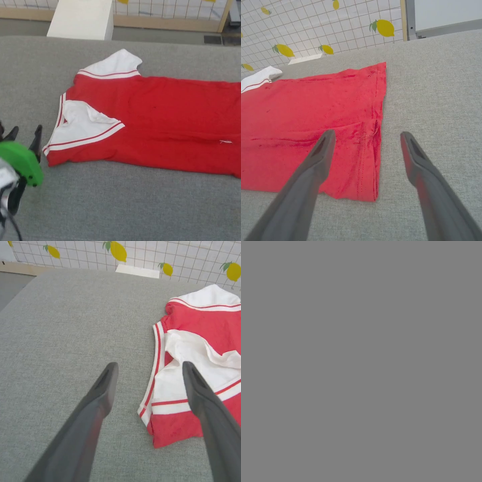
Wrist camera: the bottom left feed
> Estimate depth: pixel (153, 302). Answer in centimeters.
31.3cm
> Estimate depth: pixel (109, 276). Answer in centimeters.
38.2cm
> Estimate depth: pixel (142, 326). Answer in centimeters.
27.3cm
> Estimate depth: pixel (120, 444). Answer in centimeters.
18.3cm
